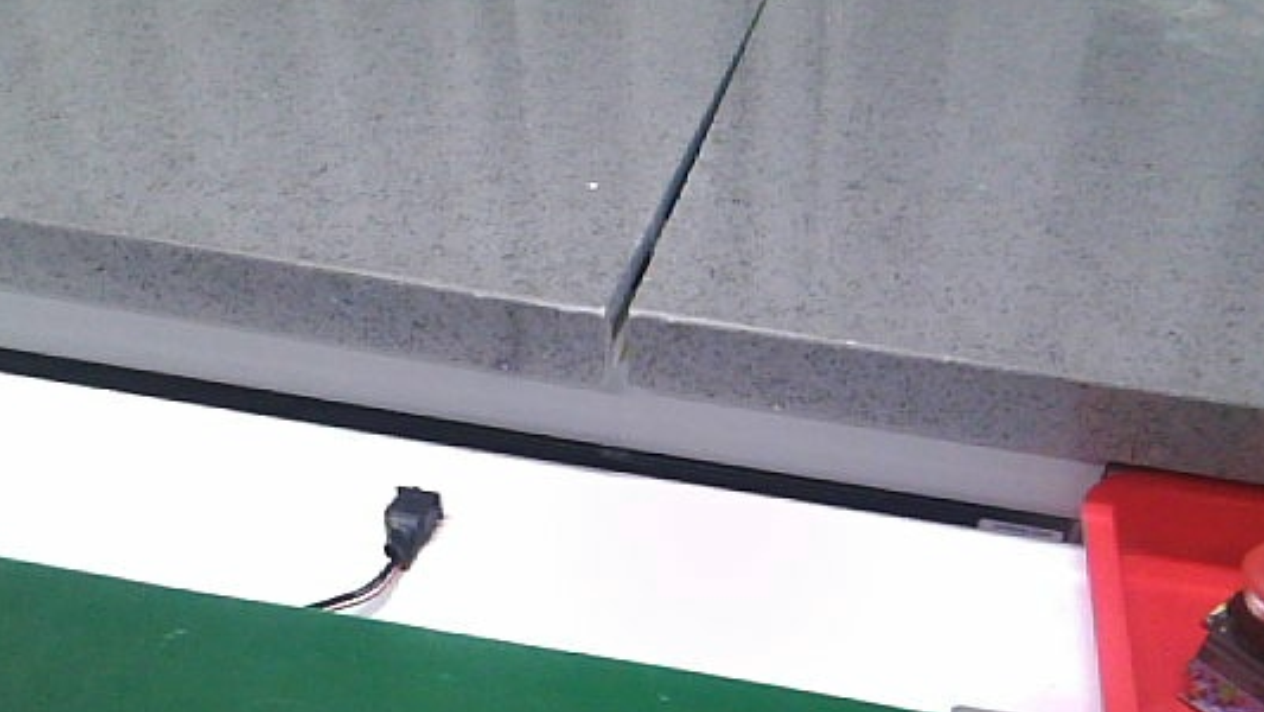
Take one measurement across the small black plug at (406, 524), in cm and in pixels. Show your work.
True size ≈ 3.4 cm
Edges: (387, 554), (429, 491)
Apparent size = √((429 - 387)² + (554 - 491)²) = 76 px
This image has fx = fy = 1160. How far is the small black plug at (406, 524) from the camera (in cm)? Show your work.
Depth = focal length × true size / apparent size = 1160 × 3.4 / 76 = 51.9 cm
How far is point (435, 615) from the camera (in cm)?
48.9
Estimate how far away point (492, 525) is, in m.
0.530
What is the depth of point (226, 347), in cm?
56.3
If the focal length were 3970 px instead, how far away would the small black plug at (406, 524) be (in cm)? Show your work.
Depth = focal length × true size / apparent size = 3970 × 3.4 / 76 = 177.6 cm
